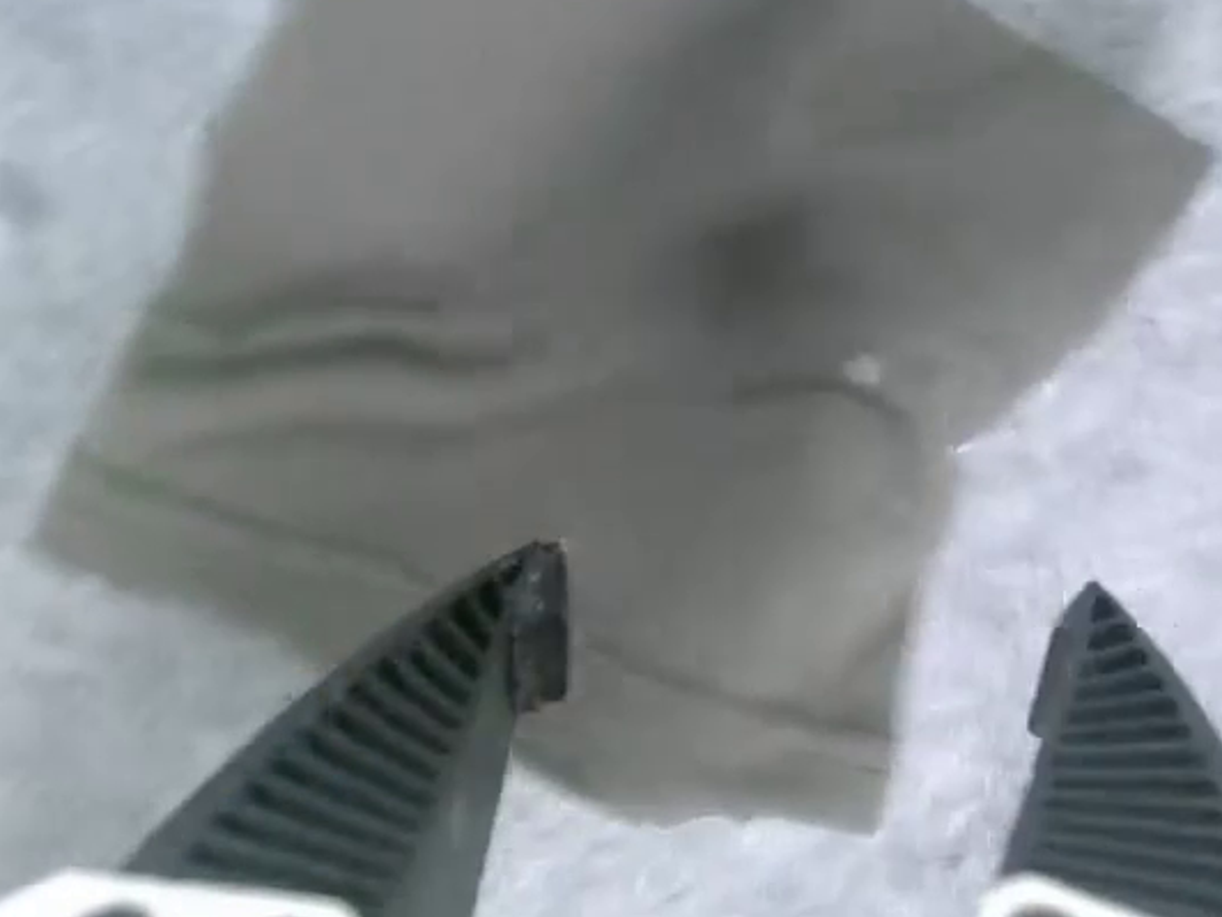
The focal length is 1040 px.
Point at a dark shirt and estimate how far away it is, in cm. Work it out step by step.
Pixel: (625, 316)
Edges: (211, 131), (951, 463)
Span in the image = √((951 − 211)² + (463 − 131)²) = 811 px
Physical span ≈ 16.8 cm
Depth = focal length × physical span ÷ span in the image = 1040 × 16.8 ÷ 811 = 21.5 cm
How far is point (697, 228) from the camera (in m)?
0.213
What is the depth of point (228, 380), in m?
0.209
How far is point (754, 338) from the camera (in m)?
0.215
